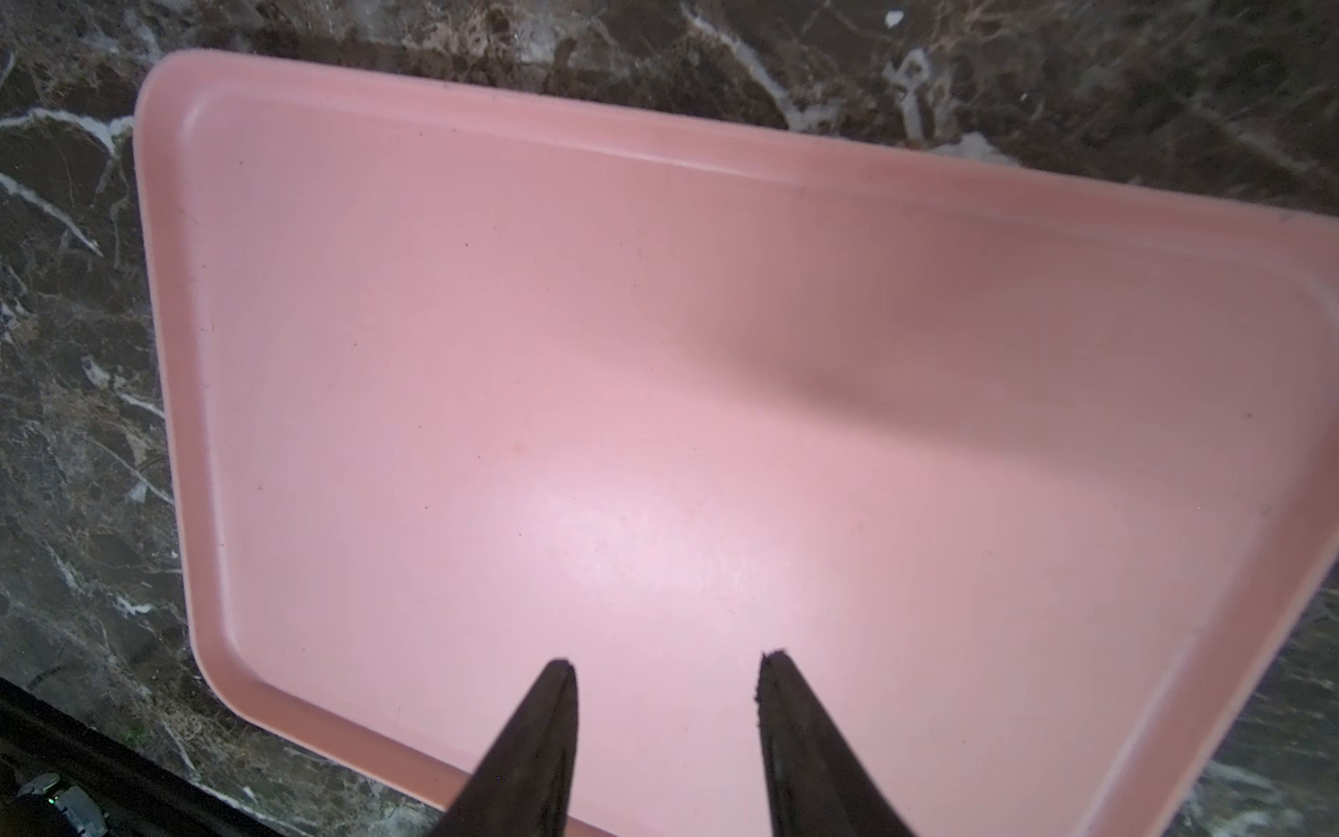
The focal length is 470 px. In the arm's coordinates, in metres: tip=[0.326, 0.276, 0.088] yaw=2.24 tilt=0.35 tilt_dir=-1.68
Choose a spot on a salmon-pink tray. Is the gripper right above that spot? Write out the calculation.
Salmon-pink tray: at (653, 396)
Spot straight below the gripper: (716, 524)
Offset right in the picture ~ -0.022 m
Offset up in the picture ~ 0.042 m
Picture right, in the arm's axes = (cos(yaw), sin(yaw)) = (cos(2.24), sin(2.24)) = (-0.620, 0.784)
Picture up, in the arm's axes = (-sin(yaw), cos(yaw)) = (-0.784, -0.620)
Move = offset right * picture right + offset up * picture up = -0.022 * (-0.620, 0.784) + 0.042 * (-0.784, -0.620) = (-0.019, -0.043) m
New position = tip + move = (0.326, 0.276) + (-0.019, -0.043) = (0.307, 0.233) m
Distance to move = sqrt((-0.019)**2 + (-0.043)**2) = 0.047 m
Lined up (within 0.02 m)? 0.047 >= 0.02, so no
